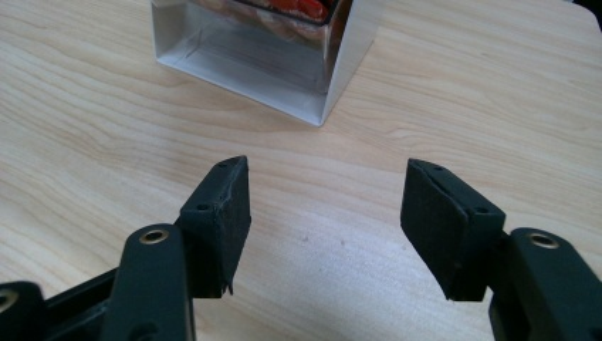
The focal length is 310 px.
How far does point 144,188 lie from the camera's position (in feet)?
0.551

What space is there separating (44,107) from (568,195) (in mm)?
337

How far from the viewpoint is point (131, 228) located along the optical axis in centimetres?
15.4

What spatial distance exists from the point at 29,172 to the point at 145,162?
0.196ft

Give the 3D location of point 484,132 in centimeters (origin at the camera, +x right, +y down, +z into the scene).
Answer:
(13.2, -2.7, 21.9)

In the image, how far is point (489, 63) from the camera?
27.2 cm

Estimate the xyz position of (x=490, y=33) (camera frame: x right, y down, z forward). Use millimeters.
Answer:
(188, -135, 303)

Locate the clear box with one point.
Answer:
[270,60]

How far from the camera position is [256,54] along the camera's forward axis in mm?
242

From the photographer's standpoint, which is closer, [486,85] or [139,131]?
[139,131]

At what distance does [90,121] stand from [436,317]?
22.4cm

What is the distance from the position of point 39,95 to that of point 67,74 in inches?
0.95

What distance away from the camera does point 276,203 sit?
0.170 m

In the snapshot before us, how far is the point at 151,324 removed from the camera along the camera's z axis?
47 mm

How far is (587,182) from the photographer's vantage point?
0.202m

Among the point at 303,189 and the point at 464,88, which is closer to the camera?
the point at 303,189

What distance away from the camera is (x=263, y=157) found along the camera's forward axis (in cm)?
18.8

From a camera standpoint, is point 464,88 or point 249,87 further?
point 464,88
